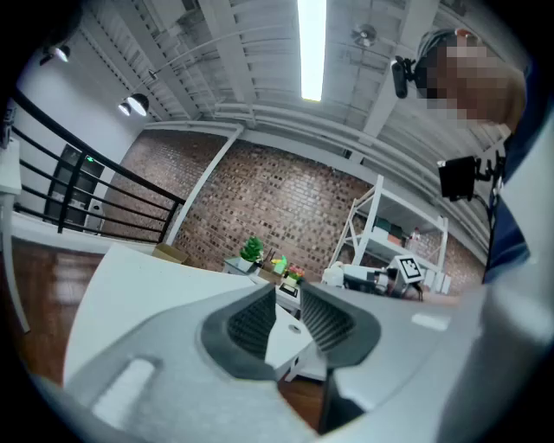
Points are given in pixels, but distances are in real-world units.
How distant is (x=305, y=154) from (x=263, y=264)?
1599 mm

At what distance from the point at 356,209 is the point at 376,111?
3.690 feet

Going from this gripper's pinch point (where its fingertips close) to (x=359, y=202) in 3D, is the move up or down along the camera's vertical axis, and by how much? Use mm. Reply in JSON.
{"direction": "up", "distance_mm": 230}

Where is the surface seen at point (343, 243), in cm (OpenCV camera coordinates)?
(68.3, 29.3, 136.8)

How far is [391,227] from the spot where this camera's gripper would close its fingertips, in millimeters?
1156

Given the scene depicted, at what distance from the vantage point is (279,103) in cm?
163.3

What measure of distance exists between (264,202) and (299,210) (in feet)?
1.52

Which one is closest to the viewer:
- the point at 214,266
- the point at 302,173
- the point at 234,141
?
the point at 214,266

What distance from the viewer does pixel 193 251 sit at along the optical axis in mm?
1537

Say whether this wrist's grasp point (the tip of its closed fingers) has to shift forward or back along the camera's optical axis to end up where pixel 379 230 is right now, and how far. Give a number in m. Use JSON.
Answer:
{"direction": "forward", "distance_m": 0.741}

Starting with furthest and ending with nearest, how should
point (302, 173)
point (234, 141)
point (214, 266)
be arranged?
point (234, 141) > point (302, 173) > point (214, 266)

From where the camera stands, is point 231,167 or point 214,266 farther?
point 231,167

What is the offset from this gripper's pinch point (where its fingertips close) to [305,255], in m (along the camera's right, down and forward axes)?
(0.264, 0.382, 1.328)

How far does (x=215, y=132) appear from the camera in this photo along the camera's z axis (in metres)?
2.09

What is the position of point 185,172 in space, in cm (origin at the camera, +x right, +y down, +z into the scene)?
(-167.8, -78.3, 190.5)

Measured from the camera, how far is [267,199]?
1.66m

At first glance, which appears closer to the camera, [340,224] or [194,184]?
[340,224]

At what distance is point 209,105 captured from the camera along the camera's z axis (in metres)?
1.72

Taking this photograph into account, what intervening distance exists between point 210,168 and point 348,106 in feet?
6.73

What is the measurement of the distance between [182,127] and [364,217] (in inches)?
162.32

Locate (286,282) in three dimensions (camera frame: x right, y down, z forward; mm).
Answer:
(34, 559, 1050)

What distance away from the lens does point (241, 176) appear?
178.2cm

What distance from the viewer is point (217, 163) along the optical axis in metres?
1.83

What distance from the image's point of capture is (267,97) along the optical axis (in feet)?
5.20

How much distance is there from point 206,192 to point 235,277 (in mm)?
1486

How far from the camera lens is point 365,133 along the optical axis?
1.18 meters
